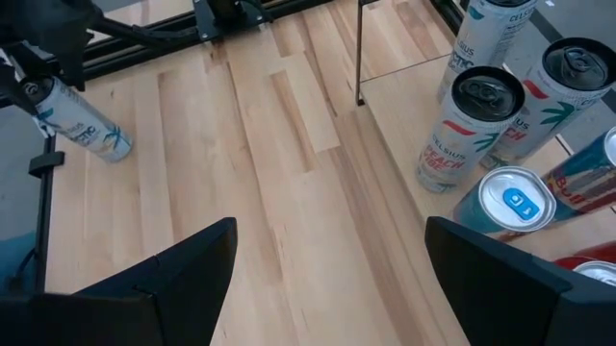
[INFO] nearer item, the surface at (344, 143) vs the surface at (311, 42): surface at (344, 143)
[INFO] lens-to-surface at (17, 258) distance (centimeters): 45.4
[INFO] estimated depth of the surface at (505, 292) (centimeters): 7.0
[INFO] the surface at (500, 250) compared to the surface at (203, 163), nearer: surface at (500, 250)
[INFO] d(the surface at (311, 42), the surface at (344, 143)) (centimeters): 22.0
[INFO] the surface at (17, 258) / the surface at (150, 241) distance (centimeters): 19.9
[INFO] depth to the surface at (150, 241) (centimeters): 44.9
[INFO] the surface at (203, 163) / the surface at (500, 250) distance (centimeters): 46.6
